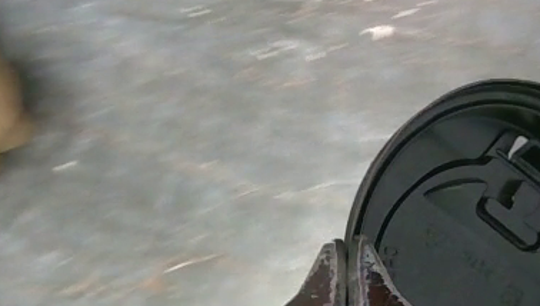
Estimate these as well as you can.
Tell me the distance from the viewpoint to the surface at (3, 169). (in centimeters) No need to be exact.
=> It's 44 cm away.
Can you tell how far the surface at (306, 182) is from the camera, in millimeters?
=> Roughly 352 mm.
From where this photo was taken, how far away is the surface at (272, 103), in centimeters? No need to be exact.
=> Depth: 38 cm.
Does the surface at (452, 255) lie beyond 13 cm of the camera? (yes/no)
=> Yes
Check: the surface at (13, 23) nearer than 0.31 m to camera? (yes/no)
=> No
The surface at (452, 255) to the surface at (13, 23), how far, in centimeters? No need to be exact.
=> The distance is about 41 cm.
